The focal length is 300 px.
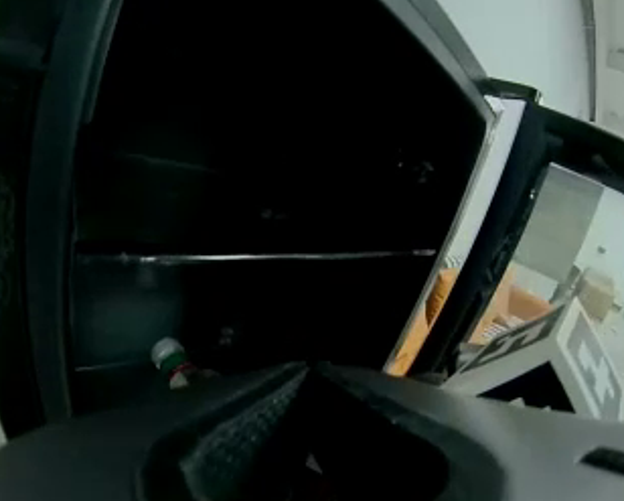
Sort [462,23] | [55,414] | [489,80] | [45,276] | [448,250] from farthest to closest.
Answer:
[462,23]
[448,250]
[489,80]
[55,414]
[45,276]

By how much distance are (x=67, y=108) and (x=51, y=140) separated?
11mm

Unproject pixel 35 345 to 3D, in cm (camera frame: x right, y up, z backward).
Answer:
(-10.5, -4.0, -9.2)

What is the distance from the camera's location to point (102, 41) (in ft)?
0.22

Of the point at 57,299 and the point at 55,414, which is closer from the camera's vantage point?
the point at 57,299

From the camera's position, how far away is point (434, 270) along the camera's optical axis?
13.07 inches

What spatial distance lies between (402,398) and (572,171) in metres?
0.31

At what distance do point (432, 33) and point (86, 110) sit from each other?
19.1 centimetres

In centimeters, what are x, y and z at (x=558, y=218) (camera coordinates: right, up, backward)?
(25.5, 2.7, -26.7)

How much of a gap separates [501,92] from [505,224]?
133 millimetres

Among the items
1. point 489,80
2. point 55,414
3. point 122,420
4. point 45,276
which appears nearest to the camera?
point 122,420

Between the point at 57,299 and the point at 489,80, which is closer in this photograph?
the point at 57,299

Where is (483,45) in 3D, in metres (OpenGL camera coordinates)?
(0.579, 0.666, -0.806)

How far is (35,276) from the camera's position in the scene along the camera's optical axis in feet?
0.27

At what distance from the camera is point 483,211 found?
0.29m

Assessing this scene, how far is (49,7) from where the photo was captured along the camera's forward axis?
0.05m

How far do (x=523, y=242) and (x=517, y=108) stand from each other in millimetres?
138

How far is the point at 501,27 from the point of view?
2.744 ft

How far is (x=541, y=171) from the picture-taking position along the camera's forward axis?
0.25m

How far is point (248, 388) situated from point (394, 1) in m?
0.18

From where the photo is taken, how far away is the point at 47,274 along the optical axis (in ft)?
0.28

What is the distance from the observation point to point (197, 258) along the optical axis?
0.13 meters

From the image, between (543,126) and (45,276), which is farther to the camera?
(543,126)
